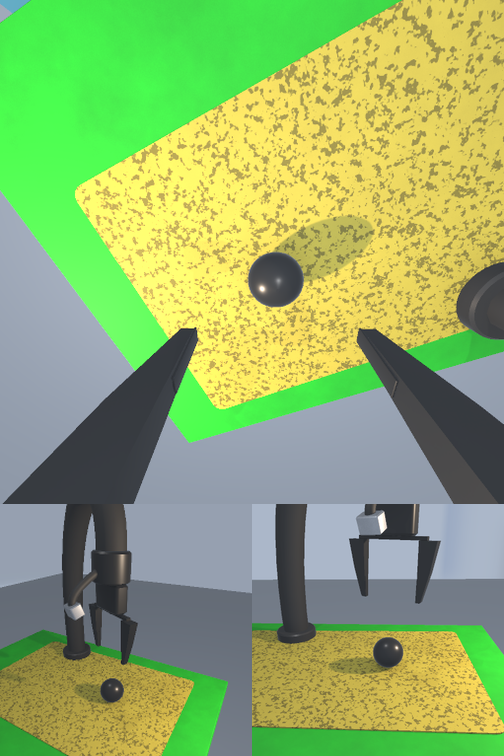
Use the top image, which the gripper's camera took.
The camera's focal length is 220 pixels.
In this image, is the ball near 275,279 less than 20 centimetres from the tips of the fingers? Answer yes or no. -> yes
